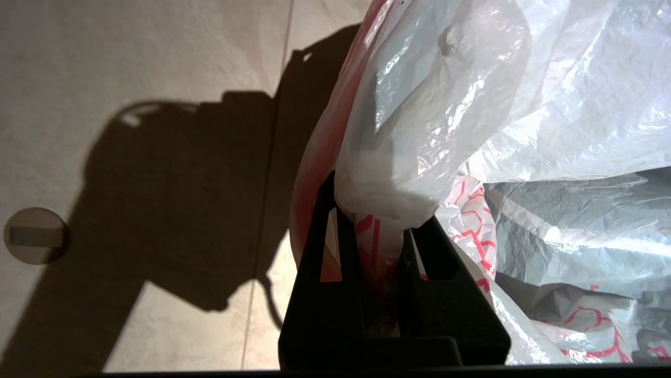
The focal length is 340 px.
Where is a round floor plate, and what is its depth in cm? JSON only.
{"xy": [36, 235], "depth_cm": 34.4}
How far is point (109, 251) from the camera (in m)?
0.355
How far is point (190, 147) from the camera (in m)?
0.355
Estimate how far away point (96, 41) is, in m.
0.336
